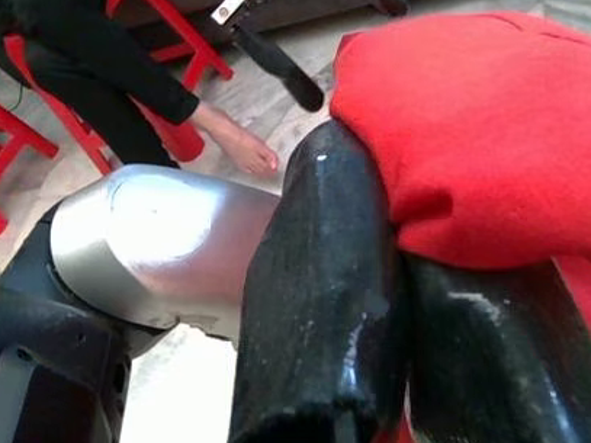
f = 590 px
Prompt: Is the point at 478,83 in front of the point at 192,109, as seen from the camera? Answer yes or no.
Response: yes

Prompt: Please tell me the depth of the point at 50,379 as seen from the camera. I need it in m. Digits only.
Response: 0.225

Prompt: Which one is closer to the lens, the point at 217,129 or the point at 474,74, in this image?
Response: point at 474,74

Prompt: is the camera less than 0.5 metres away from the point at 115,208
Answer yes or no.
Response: yes

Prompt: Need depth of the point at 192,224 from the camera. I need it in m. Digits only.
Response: 0.301

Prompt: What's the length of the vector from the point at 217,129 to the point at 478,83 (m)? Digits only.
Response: 1.122

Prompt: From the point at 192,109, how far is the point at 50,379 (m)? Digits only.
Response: 0.966

